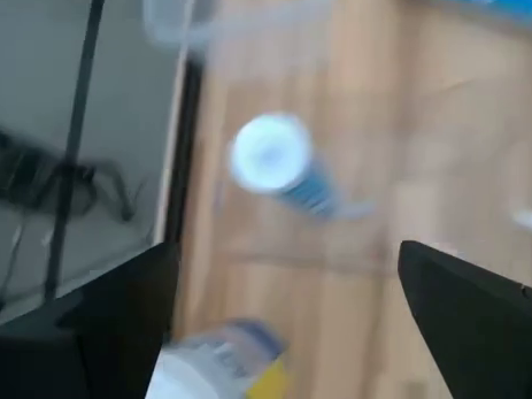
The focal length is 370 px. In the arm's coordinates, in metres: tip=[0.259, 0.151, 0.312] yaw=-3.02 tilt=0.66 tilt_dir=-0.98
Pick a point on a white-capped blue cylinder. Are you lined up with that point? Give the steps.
White-capped blue cylinder: at (276, 169)
Spot straight below the gripper: (366, 276)
Error right in the picture ≈ -0.034 m
Error up in the picture ≈ 0.060 m
Picture right, in the arm's axes = (cos(yaw), sin(yaw)) = (cos(-3.02), sin(-3.02)) = (-0.993, -0.121)
Picture up, in the arm's axes = (-sin(yaw), cos(yaw)) = (0.121, -0.993)
Move = error right × picture right + error up × picture up = -0.034 × (-0.993, -0.121) + 0.060 × (0.121, -0.993) = (0.041, -0.055) m
Target = tip + move = (0.259, 0.151) + (0.041, -0.055) = (0.300, 0.096) m
Length of the move = √(0.041² + (-0.055)²) = 0.069 m
Lined up (within 0.02 m)? 0.069 ≥ 0.02, so no
